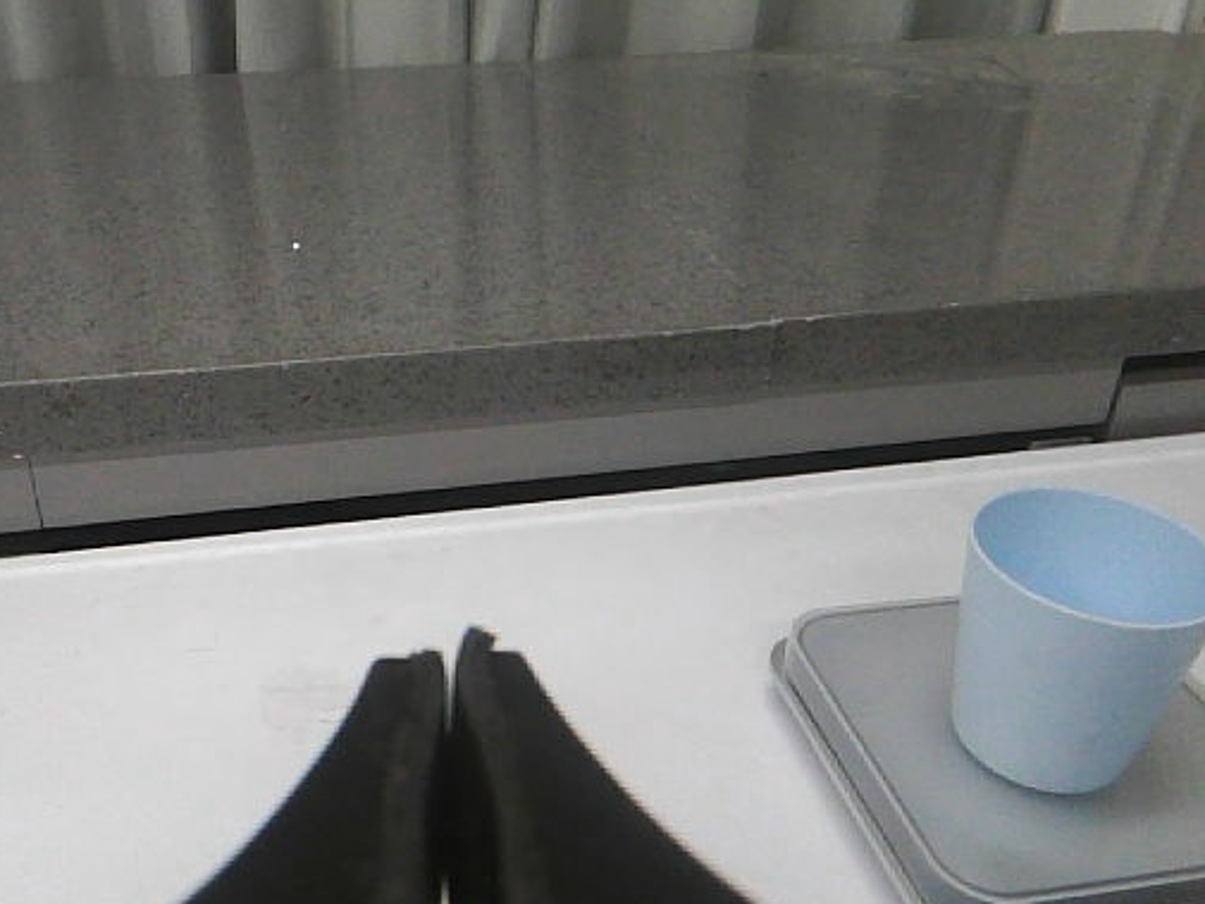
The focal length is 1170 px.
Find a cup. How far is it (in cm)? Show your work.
Pixel: (1060, 721)
Endpoints: (1060, 793), (1099, 495)
Apparent size = √((1099 − 1060)² + (793 − 495)²) = 301 px
Physical size ≈ 10.1 cm
Depth = focal length × physical size ÷ apparent size = 1170 × 10.1 ÷ 301 = 39.3 cm
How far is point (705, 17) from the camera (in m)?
1.159
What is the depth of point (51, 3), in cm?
104.5
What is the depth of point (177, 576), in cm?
57.4
